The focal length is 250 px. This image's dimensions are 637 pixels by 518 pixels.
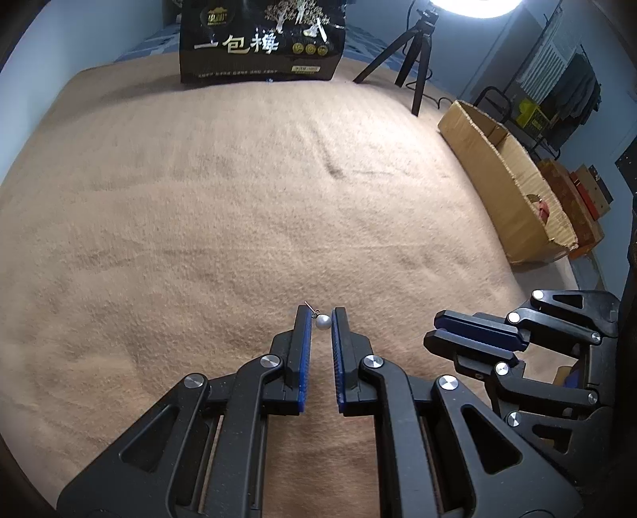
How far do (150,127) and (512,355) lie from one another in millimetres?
344

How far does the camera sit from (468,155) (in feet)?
0.904

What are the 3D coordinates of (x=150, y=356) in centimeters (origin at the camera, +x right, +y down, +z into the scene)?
(-9.7, 6.0, 10.6)

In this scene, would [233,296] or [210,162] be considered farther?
[210,162]

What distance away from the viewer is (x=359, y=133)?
257mm

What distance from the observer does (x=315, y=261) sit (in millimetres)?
162

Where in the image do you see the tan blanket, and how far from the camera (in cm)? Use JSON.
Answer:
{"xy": [239, 207], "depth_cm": 16.8}

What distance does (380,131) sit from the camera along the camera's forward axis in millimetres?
273

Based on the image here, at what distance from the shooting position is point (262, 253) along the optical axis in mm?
156

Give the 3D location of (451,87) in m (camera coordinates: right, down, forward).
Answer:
(1.158, -1.440, 1.562)

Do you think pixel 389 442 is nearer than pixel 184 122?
Yes

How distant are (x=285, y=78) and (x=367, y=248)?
290mm

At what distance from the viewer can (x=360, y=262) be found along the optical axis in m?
0.171

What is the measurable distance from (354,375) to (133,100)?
1.212 feet

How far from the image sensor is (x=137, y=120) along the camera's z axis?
187 millimetres

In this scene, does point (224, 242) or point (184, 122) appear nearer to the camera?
point (224, 242)

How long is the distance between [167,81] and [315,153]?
261 millimetres

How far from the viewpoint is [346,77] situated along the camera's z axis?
359mm
